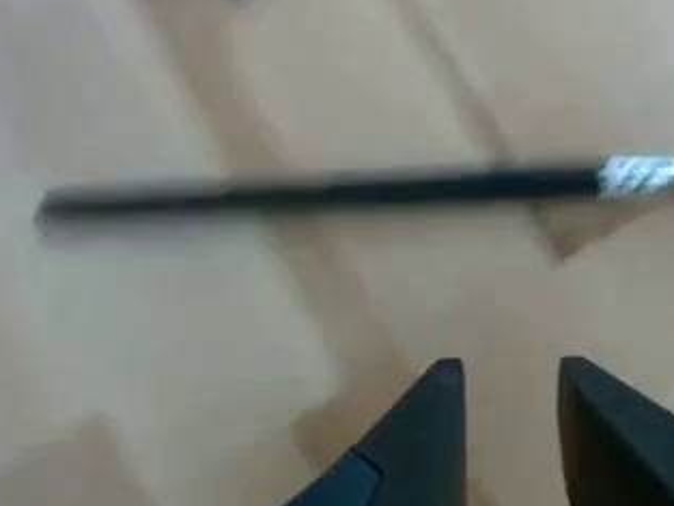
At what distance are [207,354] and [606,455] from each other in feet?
0.264

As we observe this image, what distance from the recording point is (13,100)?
0.151 metres

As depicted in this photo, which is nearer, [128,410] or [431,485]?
[431,485]

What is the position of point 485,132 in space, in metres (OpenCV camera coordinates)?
(0.028, -0.022, 0.128)

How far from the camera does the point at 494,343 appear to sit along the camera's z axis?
12.4 centimetres

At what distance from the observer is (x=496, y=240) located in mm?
126

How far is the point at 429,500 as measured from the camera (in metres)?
0.063

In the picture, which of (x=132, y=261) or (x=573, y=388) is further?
(x=132, y=261)

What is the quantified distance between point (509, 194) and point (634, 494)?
0.067 meters

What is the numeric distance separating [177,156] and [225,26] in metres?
0.027

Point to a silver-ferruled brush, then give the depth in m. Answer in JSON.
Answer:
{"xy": [416, 188], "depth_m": 0.130}

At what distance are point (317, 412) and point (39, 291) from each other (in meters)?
0.059

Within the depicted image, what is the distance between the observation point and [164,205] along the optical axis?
0.141 meters

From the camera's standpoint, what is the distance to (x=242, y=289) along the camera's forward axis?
5.36 inches

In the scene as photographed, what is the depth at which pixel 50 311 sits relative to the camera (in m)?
0.145

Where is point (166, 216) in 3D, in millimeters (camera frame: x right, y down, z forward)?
(-31, -7, 141)

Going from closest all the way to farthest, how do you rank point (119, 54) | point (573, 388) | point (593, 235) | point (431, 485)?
1. point (431, 485)
2. point (573, 388)
3. point (593, 235)
4. point (119, 54)

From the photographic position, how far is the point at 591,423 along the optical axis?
0.082 metres
